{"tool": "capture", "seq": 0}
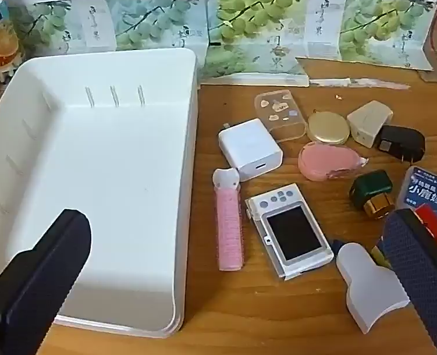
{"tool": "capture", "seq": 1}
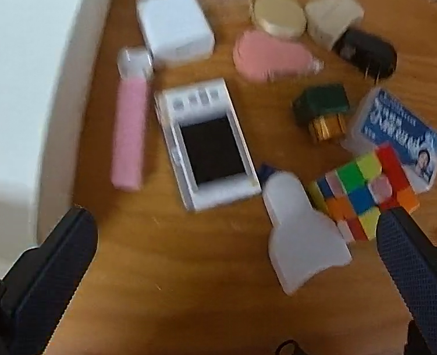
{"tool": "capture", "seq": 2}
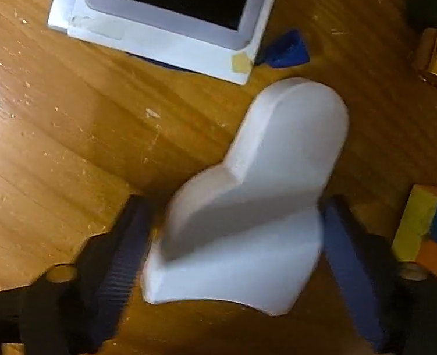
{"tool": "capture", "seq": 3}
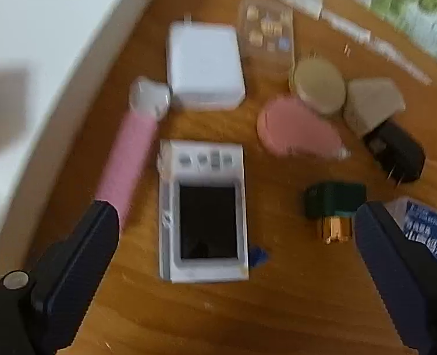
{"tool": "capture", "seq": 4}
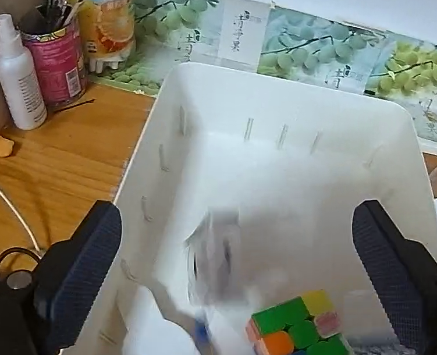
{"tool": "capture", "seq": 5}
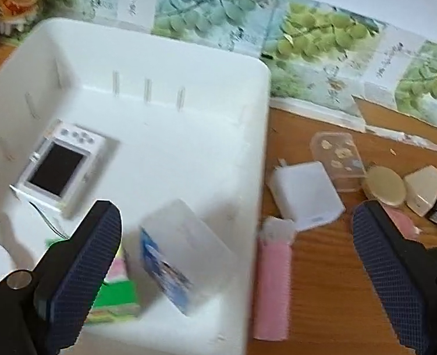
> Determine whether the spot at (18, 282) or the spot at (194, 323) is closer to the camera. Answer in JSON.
{"value": "spot at (18, 282)"}
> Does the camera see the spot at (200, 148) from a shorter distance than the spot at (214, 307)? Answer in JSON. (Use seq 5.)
{"value": false}
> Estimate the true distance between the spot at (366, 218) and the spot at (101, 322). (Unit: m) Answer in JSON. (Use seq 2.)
{"value_m": 0.115}
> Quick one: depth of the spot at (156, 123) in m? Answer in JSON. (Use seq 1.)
{"value_m": 0.281}
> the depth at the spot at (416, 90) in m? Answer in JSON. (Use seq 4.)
{"value_m": 0.451}
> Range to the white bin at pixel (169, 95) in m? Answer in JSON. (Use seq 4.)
{"value_m": 0.322}
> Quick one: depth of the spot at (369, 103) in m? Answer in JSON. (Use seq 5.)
{"value_m": 0.455}
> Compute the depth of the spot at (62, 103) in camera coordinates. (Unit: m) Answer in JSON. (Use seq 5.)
{"value_m": 0.369}
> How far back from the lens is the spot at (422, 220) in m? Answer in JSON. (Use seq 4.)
{"value_m": 0.264}
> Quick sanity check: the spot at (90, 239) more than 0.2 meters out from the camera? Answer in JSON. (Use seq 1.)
{"value": false}
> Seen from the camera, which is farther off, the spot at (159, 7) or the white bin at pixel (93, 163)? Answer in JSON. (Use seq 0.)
{"value": "spot at (159, 7)"}
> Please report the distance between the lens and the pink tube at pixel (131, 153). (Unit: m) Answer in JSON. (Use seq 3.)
{"value_m": 0.222}
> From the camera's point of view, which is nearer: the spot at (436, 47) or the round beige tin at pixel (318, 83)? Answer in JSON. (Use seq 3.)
{"value": "round beige tin at pixel (318, 83)"}
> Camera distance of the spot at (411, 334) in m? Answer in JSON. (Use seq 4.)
{"value_m": 0.072}
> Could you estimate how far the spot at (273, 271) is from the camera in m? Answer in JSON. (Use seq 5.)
{"value_m": 0.283}
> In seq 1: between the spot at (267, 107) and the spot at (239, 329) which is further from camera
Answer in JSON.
{"value": "spot at (267, 107)"}
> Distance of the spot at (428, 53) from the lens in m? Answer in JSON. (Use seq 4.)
{"value_m": 0.401}
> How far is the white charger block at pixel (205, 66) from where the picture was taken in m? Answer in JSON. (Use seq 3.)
{"value_m": 0.244}
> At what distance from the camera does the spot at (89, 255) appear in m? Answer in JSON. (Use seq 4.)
{"value_m": 0.091}
